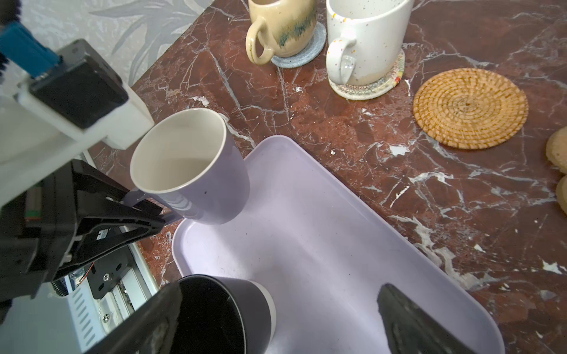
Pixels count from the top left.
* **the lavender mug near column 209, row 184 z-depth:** 7 in
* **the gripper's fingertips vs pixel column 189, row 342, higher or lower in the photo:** higher
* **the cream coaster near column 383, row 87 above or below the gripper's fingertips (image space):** above
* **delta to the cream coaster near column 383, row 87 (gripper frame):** right: 6 in, up: 3 in, forward: 9 in
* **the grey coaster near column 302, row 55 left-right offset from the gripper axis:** right: 2 in
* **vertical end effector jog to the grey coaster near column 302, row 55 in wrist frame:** up: 4 in
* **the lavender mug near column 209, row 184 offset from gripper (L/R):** left: 2 in
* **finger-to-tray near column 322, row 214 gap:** 6 in
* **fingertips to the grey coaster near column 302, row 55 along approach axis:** 13 in
